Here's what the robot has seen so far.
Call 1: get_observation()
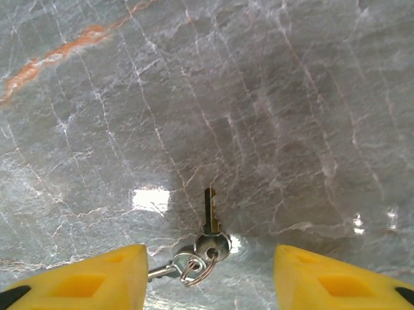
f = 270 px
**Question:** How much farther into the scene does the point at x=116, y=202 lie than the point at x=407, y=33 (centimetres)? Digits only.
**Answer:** 3.8

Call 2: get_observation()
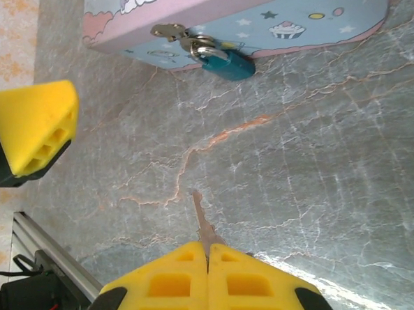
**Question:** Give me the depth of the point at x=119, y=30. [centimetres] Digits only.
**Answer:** 15.4

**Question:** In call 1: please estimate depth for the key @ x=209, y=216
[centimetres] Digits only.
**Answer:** 10.1

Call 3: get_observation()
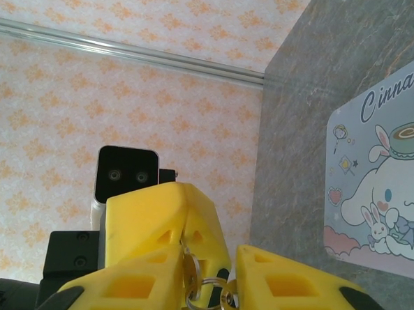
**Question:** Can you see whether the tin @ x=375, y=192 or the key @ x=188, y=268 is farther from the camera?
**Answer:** tin

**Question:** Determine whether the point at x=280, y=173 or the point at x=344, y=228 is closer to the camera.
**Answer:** point at x=344, y=228

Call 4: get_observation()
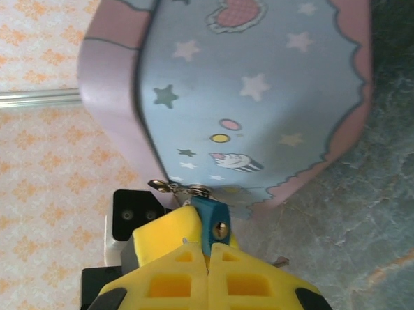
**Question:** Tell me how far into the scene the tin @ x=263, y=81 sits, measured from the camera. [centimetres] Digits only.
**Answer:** 6.5

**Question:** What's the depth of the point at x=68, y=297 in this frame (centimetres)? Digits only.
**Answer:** 63.2

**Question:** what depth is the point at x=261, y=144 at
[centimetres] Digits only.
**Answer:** 8.2

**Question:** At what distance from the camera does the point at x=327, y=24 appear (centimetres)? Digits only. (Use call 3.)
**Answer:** 45.3

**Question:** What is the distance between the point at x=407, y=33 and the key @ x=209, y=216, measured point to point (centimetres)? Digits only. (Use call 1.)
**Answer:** 8.3

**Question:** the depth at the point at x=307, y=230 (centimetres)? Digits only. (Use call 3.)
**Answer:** 40.6

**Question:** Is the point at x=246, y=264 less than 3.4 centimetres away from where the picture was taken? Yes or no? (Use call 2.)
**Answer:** no

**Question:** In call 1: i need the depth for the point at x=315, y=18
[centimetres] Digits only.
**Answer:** 7.8

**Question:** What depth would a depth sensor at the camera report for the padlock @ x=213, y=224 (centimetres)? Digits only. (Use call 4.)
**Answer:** 11.9

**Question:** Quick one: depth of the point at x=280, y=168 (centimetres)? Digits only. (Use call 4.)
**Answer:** 9.7

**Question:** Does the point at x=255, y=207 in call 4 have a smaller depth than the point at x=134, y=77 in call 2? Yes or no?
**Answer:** yes

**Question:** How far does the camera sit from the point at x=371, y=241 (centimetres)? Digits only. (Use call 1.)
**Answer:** 8.9

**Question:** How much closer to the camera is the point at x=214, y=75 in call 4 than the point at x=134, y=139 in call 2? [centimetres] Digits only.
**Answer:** 21.3

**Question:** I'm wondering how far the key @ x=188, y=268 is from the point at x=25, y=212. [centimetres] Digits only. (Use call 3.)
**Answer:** 75.2

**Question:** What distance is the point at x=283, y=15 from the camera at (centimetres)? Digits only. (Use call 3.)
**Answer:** 60.7

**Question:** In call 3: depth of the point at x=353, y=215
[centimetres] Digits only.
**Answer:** 19.9

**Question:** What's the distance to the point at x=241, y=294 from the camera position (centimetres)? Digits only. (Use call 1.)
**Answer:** 10.7

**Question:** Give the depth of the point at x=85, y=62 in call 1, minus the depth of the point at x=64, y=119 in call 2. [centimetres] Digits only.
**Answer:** -6.3

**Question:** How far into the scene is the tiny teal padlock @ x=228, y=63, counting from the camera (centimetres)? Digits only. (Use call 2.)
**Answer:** 16.2

